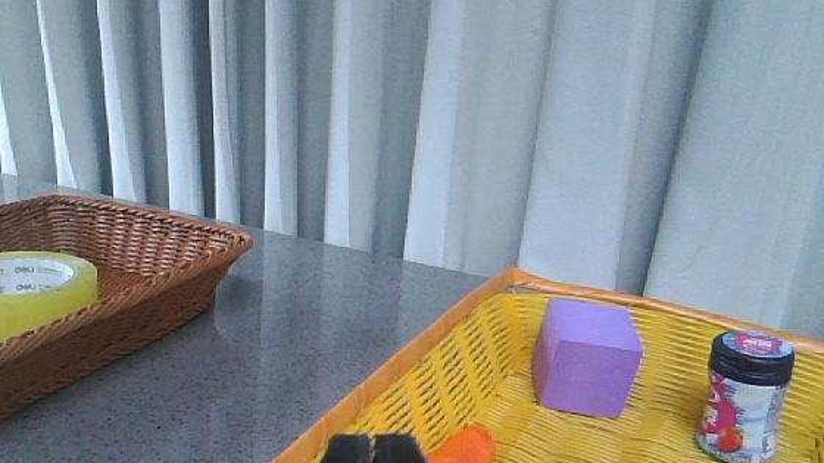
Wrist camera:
A gripper closing on the purple cube @ (x=587, y=353) needs an opening of about 7.5 centimeters.
The Euclidean distance from the orange carrot @ (x=462, y=460) to the purple cube @ (x=587, y=353) measures 14.6 centimeters.
Between the purple cube @ (x=587, y=353) and the orange carrot @ (x=462, y=460), the one closer to the camera is the orange carrot.
